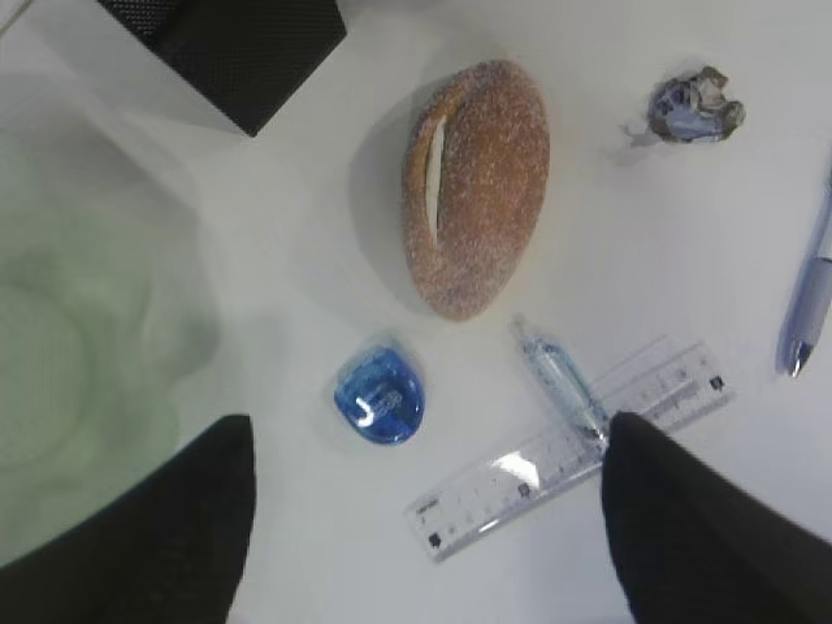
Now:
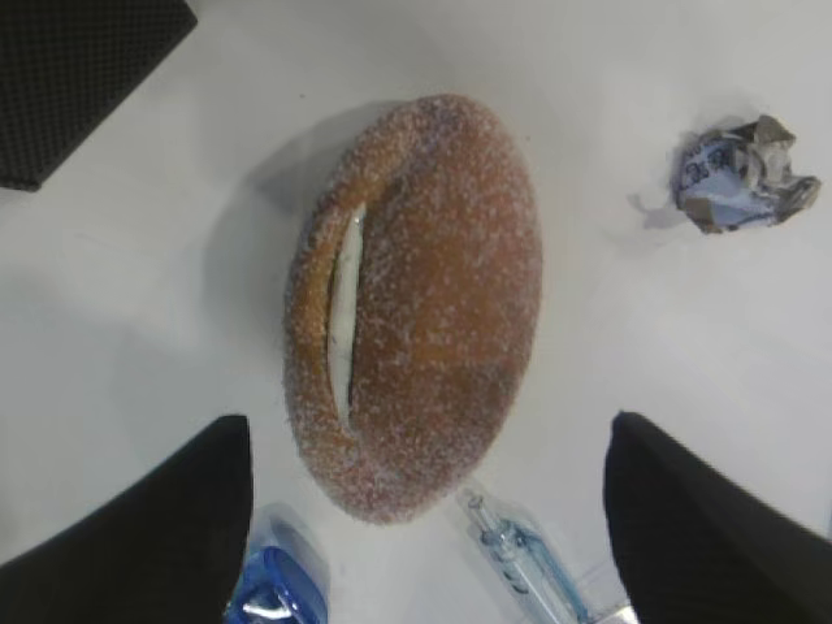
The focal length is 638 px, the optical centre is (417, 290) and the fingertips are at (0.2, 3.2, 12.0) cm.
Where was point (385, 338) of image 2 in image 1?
[456, 183]
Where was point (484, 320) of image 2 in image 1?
[511, 171]
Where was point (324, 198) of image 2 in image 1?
[423, 114]
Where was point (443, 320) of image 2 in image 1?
[489, 171]
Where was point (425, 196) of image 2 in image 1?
[478, 107]
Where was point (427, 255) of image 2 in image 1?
[479, 136]
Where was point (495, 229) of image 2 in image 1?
[518, 122]
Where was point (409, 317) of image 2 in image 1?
[469, 170]
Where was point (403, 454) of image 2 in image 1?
[468, 252]
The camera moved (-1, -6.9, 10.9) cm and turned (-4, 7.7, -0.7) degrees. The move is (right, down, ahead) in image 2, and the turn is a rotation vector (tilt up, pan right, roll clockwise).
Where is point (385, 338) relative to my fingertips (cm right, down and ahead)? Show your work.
Match in image 1: (456, 183)
Lens distortion: small
Corrected for the turn = (456, 183) rotated by (4, -7.7, 0.7) degrees = (372, 136)
Shift in y = 136 - 338 = -202 px
Pixels from centre = 136 - 290 = -154 px
Depth = (focal length * move down - pixels from centre * move ahead) / shift = (638 * (-6.9) - (-154) * 10.9) / (-202) = (-4402.2 - (-1678.6)) / (-202) = -2723.6 / (-202) = 13.5 cm
Right of the camera = (x - centre x) * depth / focal length = (385 - 417) * 13.5 / 638 = -0.7 cm
Down from the camera = (y - centre y) * depth / focal length = (338 - 290) * 13.5 / 638 = 1.0 cm
From the fingertips = (right, down, depth) - fingertips = (-0.7, 1.0, 13.5) - (0.2, 3.2, 12.0) = (-0.9, -2.2, 1.5) cm
Between the fingers? no
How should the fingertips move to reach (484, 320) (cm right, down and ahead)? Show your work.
Match in image 1: (511, 171)
Lens distortion: small
Corrected for the turn = (511, 171) rotated by (4, -7.7, 0.7) degrees = (427, 126)
Shift in y = 126 - 320 = -194 px
Pixels from centre = 126 - 290 = -164 px
Depth = (focal length * move down - pixels from centre * move ahead) / shift = (638 * (-6.9) - (-164) * 10.9) / (-194) = (-4402.2 - (-1787.6)) / (-194) = -2614.6 / (-194) = 13.5 cm
Right of the camera = (x - centre x) * depth / focal length = (484 - 417) * 13.5 / 638 = 1.4 cm
Down from the camera = (y - centre y) * depth / focal length = (320 - 290) * 13.5 / 638 = 0.6 cm
From the fingertips = (right, down, depth) - fingertips = (1.4, 0.6, 13.5) - (0.2, 3.2, 12.0) = (1.2, -2.6, 1.5) cm
Between the fingers? no
